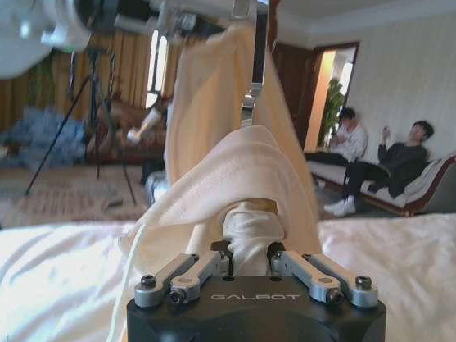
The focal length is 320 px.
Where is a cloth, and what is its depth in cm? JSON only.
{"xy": [351, 149], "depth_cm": 420.1}
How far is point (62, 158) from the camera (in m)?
3.428
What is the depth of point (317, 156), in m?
4.123
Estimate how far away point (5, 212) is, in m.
2.150
